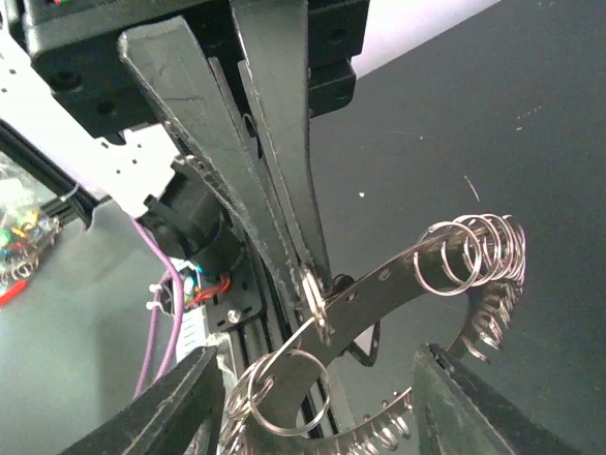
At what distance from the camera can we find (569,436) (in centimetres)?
28.6

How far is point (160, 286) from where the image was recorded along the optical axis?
21.54 inches

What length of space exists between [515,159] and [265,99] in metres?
0.43

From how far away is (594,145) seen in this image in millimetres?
421

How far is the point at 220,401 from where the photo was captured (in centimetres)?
9.1

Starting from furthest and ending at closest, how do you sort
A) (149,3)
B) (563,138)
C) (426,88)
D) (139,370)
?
(426,88), (139,370), (563,138), (149,3)

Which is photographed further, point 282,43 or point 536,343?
point 536,343

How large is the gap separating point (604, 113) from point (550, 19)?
0.22 m

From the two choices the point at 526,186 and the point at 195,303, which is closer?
the point at 526,186

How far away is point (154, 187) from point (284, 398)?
0.33 meters

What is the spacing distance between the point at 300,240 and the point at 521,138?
0.46 m

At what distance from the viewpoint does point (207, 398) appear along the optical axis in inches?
3.16

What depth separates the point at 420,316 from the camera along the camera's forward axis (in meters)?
0.39

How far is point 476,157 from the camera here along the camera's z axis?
47.5cm

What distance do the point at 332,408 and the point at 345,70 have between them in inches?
12.08

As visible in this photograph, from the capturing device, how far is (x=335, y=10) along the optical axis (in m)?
0.13

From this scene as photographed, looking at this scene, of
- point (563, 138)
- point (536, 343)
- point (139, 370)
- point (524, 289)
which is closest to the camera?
point (536, 343)

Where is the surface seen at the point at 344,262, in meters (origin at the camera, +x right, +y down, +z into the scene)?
(0.048, 0.039, 0.461)

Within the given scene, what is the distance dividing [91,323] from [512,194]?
22.20 inches

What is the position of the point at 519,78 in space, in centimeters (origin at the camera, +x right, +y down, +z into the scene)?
(28.7, -19.8, 52.7)

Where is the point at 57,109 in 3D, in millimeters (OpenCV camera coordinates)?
(-219, -106, 358)

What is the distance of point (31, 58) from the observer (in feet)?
0.33

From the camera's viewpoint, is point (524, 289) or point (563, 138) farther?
point (563, 138)
